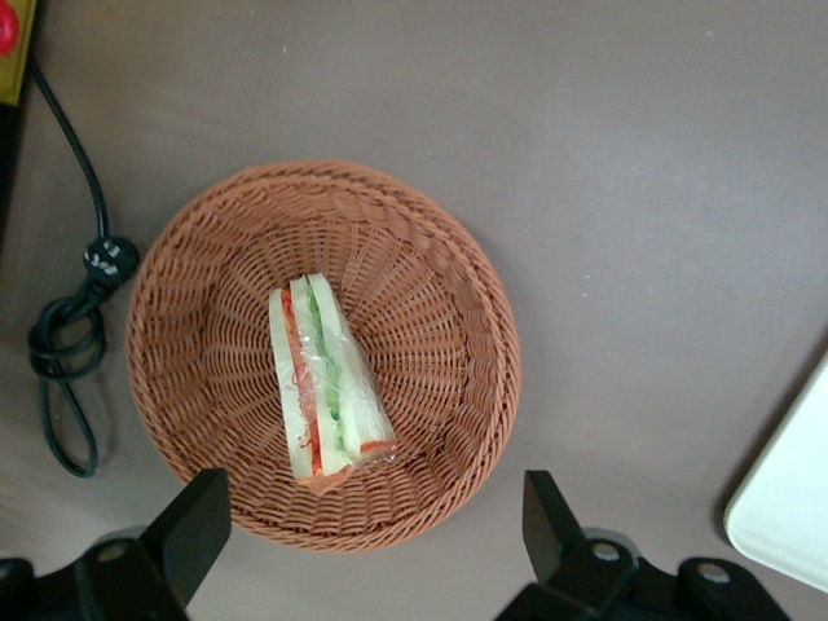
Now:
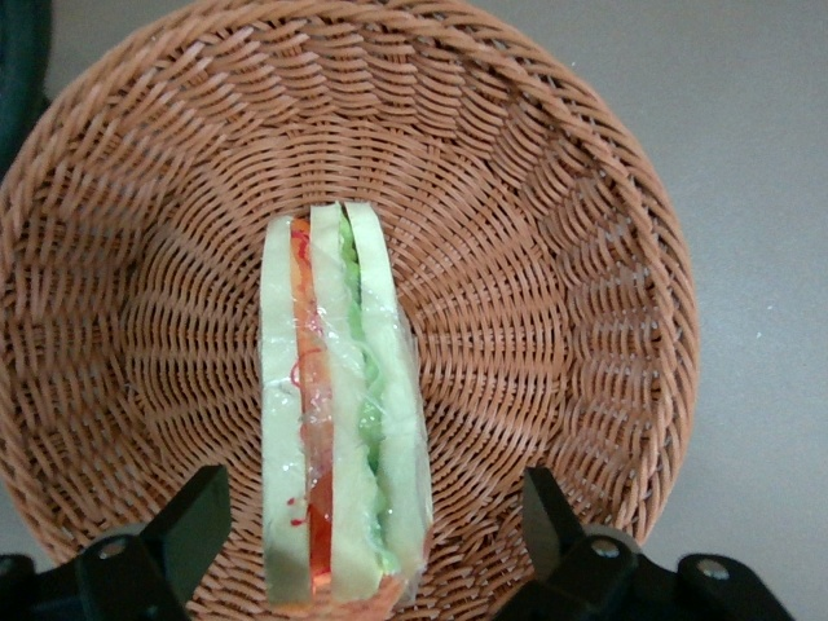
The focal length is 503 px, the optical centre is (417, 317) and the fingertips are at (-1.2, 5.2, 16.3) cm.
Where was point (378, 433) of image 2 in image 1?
[336, 399]
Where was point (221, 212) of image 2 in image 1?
[243, 290]
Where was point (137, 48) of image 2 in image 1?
[180, 223]
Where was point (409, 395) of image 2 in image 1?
[351, 378]
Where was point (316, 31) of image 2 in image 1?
[269, 191]
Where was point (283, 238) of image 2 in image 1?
[278, 303]
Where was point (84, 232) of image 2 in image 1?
[173, 319]
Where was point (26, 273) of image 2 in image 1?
[150, 349]
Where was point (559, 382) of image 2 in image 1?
[460, 350]
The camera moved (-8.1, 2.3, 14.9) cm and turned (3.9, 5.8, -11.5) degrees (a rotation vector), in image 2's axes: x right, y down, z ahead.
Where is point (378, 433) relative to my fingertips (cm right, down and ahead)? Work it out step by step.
In image 1: (336, 399)
Lens distortion: small
With the camera's turn undone = (336, 399) rotated by (-3.9, -5.8, 11.5) degrees = (263, 413)
Disparity in x = 263 - 378 = -115 px
Pixels from centre = 263 - 417 = -154 px
Depth = (focal length * move right - pixels from centre * move ahead) / disparity = (503 * (-8.1) - (-154) * 14.9) / (-115) = (-4074.3 - (-2294.6)) / (-115) = -1779.7 / (-115) = 15.5 cm
Right of the camera = (x - centre x) * depth / focal length = (378 - 417) * 15.5 / 503 = -1.2 cm
Down from the camera = (y - centre y) * depth / focal length = (433 - 317) * 15.5 / 503 = 3.6 cm
From the fingertips = (right, down, depth) - fingertips = (-1.2, 3.6, 15.5) - (-1.2, 5.2, 16.3) = (0.0, -1.6, -0.8) cm
Between the fingers? maybe
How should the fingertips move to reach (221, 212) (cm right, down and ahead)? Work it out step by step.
In image 1: (243, 290)
Lens distortion: small
With the camera's turn undone = (243, 290) rotated by (-3.9, -5.8, 11.5) degrees = (191, 283)
Disparity in y = 283 - 212 = 71 px
Pixels from centre = 283 - 317 = -34 px
Depth = (focal length * move down - pixels from centre * move ahead) / disparity = (503 * 2.3 - (-34) * 14.9) / 71 = (1156.9 - (-506.6)) / 71 = 1663.5 / 71 = 23.4 cm
Right of the camera = (x - centre x) * depth / focal length = (221 - 417) * 23.4 / 503 = -9.1 cm
Down from the camera = (y - centre y) * depth / focal length = (212 - 317) * 23.4 / 503 = -4.9 cm
From the fingertips = (right, down, depth) - fingertips = (-9.1, -4.9, 23.4) - (-1.2, 5.2, 16.3) = (-7.9, -10.1, 7.1) cm
Between the fingers? no
